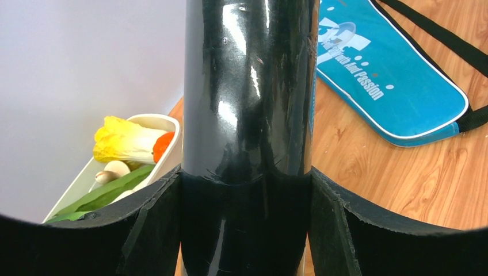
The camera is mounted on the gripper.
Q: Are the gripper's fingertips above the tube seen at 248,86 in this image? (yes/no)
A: no
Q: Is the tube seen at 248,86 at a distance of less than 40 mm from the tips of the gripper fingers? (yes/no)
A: no
